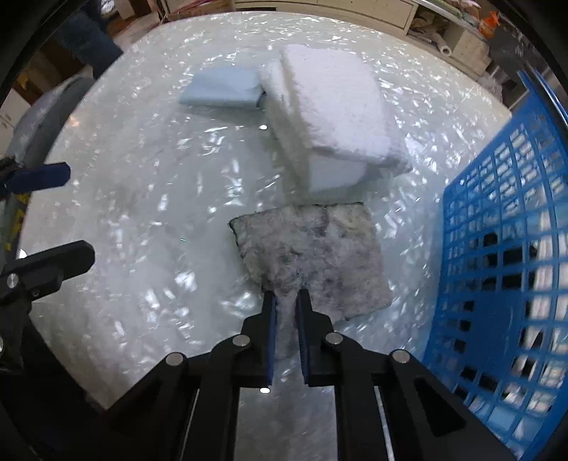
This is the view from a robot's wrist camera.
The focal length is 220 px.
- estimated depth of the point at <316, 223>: 5 inches.
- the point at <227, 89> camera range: 5 inches.
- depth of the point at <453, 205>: 5 inches.
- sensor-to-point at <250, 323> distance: 4 inches.
